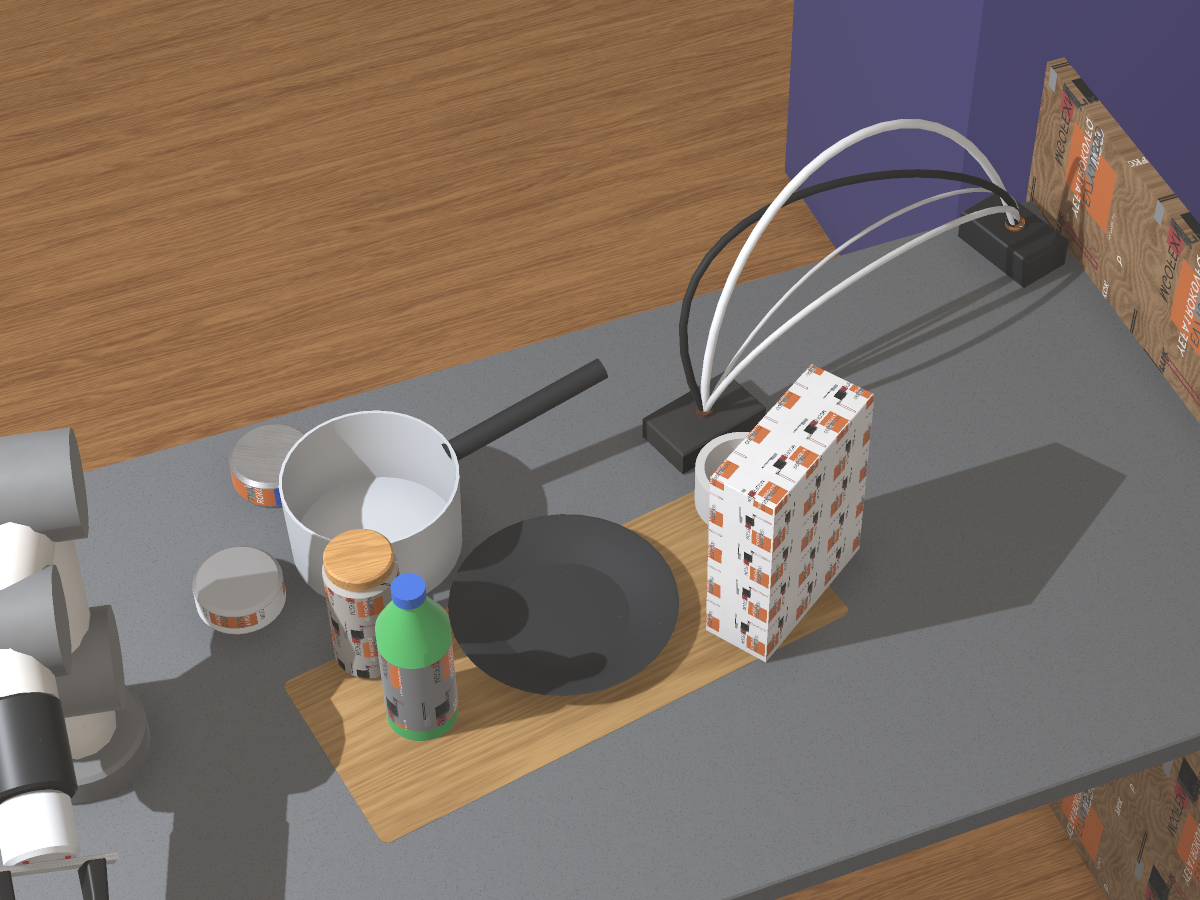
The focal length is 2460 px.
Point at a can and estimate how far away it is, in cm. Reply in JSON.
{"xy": [239, 590], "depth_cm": 230.2}
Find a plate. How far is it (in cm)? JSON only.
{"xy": [563, 605], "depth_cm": 232.3}
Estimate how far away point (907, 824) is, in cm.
216.0
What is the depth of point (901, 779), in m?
2.192
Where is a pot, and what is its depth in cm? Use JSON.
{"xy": [395, 481], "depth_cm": 243.0}
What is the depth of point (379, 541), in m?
2.196
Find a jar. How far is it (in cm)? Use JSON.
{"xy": [357, 596], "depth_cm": 217.9}
